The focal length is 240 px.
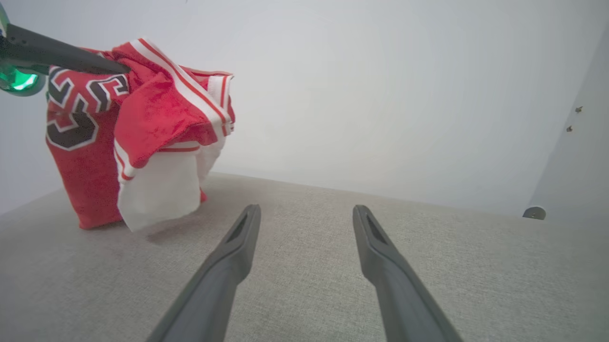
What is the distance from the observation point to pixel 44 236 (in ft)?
1.026

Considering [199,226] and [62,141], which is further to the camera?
[199,226]

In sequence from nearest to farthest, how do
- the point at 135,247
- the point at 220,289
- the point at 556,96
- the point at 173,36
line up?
1. the point at 220,289
2. the point at 135,247
3. the point at 556,96
4. the point at 173,36

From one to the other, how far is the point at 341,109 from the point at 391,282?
480 millimetres

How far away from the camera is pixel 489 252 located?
0.251 meters

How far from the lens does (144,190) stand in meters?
0.220

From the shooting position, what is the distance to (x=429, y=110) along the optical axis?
46.1 cm

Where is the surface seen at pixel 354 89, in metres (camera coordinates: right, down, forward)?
(0.106, -0.170, 0.491)

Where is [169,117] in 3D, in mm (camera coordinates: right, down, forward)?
(-109, -44, 192)

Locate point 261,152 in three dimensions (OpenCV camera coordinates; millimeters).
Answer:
(-109, -48, 621)

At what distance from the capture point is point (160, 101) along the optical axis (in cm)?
19.7

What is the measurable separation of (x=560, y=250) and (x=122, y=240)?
51.6cm

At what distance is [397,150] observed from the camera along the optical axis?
51.2 centimetres

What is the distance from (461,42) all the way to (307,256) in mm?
440

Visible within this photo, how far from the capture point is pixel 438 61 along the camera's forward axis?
0.423m

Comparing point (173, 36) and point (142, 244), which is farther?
point (173, 36)

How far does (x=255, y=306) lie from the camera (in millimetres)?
201

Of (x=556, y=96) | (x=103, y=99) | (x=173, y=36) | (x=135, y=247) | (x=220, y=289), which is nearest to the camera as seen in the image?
(x=220, y=289)

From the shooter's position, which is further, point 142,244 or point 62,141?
point 142,244

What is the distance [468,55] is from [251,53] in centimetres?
42.6

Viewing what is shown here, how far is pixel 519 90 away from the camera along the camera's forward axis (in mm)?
399

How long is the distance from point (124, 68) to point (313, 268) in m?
0.263
